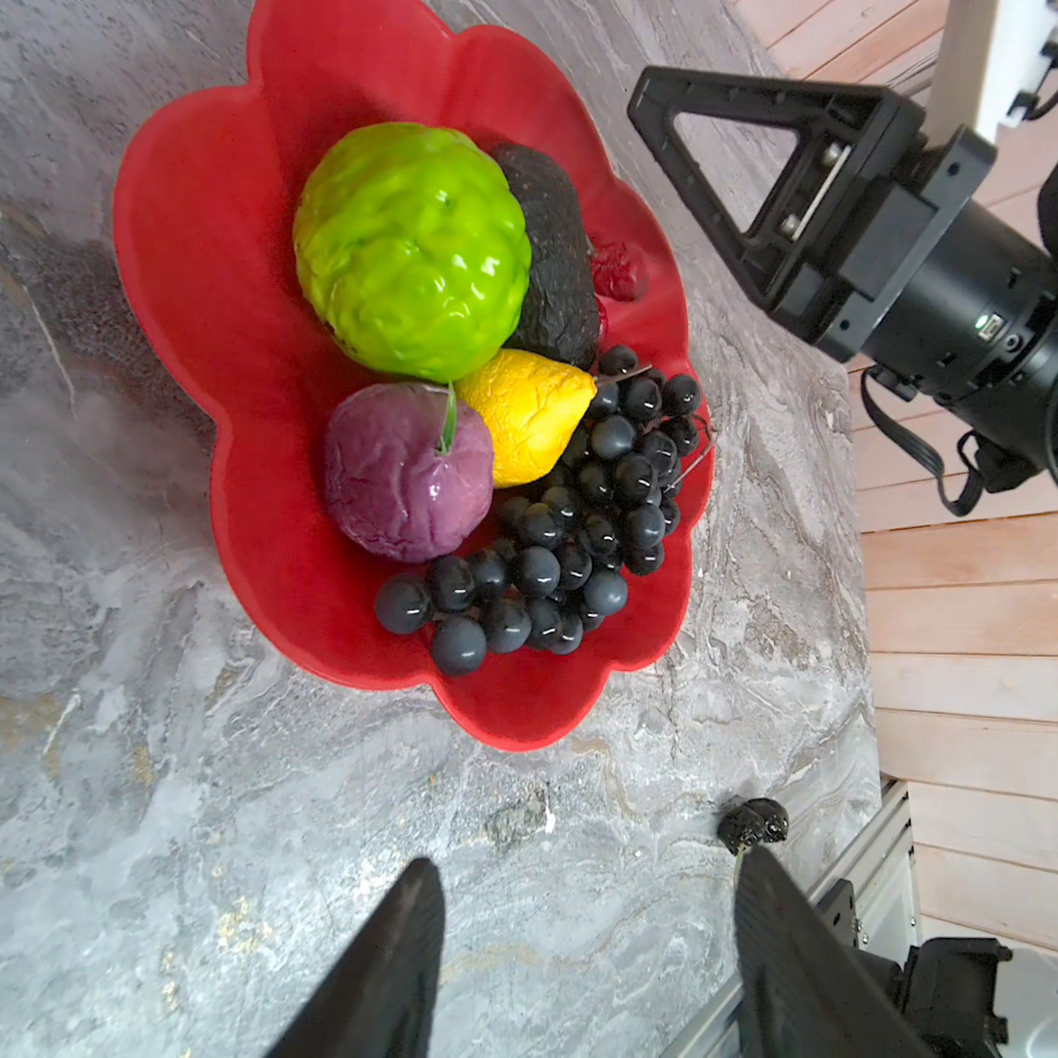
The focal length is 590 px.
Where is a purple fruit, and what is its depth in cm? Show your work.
Pixel: (408, 497)
Edges: (324, 473), (491, 473)
Size in pixels = 491 - 324 = 167 px
Physical size ~ 5.4 cm
Distance = focal length * physical size / size in pixels = 590 * 5.4 / 167 = 19.1 cm
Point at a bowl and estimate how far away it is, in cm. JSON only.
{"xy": [350, 63], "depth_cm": 19.3}
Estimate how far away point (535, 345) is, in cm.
25.0
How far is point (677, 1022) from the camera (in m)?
0.345
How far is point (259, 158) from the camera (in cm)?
17.0
